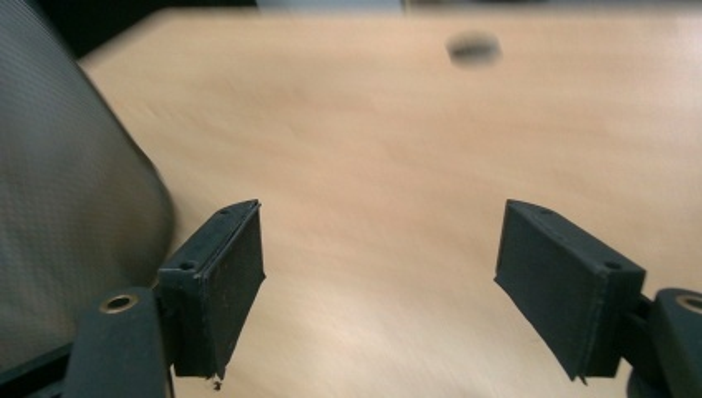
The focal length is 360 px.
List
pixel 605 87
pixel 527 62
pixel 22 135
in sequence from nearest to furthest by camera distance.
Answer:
pixel 22 135, pixel 605 87, pixel 527 62

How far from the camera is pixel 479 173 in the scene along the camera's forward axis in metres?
0.25

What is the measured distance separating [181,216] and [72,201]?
0.10 m

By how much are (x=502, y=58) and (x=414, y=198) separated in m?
0.18

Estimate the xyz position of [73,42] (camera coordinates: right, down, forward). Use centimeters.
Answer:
(-96.8, -54.7, 125.0)

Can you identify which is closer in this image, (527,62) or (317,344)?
(317,344)

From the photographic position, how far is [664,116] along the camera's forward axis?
247mm

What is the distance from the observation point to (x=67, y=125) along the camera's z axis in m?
0.18

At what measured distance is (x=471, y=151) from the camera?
0.26 metres

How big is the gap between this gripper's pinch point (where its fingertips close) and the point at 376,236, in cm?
12.1

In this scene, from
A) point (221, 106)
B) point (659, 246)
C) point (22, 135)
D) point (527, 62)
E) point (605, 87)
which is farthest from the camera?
point (221, 106)

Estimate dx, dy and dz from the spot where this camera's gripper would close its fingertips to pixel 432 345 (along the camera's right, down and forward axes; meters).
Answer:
(0.033, 0.068, 0.068)

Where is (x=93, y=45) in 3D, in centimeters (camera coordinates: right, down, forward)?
(-93.7, -55.9, 130.5)

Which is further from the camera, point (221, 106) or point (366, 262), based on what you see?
point (221, 106)

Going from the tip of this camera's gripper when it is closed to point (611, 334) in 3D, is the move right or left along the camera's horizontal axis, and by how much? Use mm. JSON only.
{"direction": "right", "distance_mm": 41}

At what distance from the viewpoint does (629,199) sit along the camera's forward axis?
211 millimetres

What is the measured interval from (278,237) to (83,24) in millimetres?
1498

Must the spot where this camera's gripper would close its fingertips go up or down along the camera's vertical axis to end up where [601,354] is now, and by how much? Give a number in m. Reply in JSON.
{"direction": "down", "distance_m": 0.023}

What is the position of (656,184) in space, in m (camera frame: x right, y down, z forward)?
(0.184, -0.008, 0.214)

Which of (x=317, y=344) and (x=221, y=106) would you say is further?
(x=221, y=106)

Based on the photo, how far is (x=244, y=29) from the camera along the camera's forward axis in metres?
0.52

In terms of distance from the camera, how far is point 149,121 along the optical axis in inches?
15.52

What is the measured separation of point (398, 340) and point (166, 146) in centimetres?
29.3

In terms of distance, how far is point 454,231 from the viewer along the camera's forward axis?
22.2cm

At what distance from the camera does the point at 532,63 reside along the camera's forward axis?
0.32 meters

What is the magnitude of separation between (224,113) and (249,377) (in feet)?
0.88

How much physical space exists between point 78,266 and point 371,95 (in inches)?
10.12
